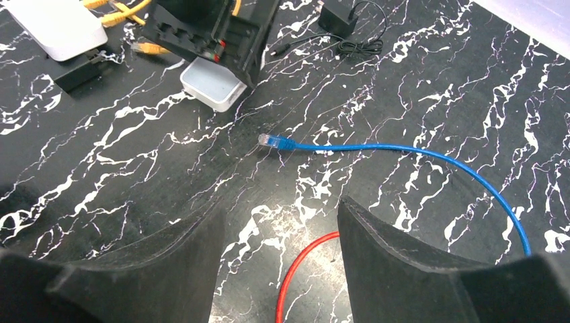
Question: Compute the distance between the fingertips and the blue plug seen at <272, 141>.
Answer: ~18.4 cm

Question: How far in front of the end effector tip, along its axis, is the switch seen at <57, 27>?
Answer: ~25.9 cm

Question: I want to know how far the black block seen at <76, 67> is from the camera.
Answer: ~35.5 cm

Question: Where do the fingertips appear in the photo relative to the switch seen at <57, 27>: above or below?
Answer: below

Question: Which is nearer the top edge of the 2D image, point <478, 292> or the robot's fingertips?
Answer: the robot's fingertips

